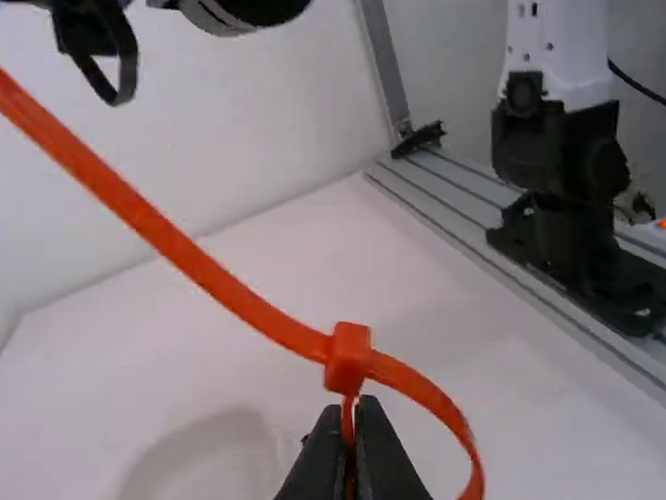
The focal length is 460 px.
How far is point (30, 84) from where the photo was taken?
0.705 m

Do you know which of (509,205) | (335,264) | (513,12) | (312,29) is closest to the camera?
(513,12)

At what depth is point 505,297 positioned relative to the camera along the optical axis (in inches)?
17.91

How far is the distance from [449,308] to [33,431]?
0.488 m

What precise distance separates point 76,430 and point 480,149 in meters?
0.857

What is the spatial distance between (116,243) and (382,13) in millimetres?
625

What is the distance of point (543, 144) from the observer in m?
0.322

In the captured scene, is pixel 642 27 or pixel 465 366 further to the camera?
pixel 642 27

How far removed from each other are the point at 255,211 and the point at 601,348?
0.663 m

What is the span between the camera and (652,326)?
32.3cm

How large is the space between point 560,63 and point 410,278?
291 millimetres

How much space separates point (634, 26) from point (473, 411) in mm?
1073

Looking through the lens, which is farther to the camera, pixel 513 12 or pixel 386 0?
pixel 386 0

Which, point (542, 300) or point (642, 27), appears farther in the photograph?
point (642, 27)

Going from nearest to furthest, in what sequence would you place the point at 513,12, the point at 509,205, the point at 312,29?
the point at 513,12 < the point at 509,205 < the point at 312,29

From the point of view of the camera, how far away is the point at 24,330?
2.537ft

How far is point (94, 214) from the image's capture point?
0.808 meters

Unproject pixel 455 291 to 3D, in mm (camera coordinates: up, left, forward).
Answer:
(-45, -133, 489)

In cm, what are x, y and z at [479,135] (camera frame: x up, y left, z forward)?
(24.1, -30.9, 94.6)

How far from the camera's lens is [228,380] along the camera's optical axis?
0.485m

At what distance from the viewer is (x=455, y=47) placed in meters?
0.858

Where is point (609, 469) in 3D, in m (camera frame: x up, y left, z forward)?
(-0.142, -0.179, 0.281)

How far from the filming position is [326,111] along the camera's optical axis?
0.848m
